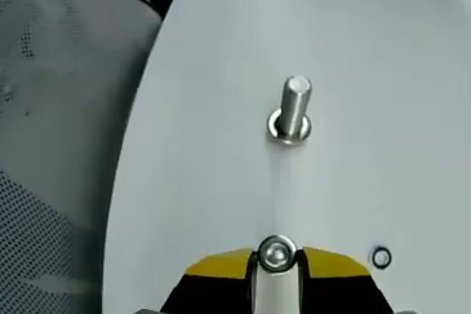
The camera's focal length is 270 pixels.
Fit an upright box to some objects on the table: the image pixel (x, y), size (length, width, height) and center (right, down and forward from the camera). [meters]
1. silver metal bolt: [290, 124]; [0.036, 0.025, 0.069]; [0.043, -0.030, 0.209] m

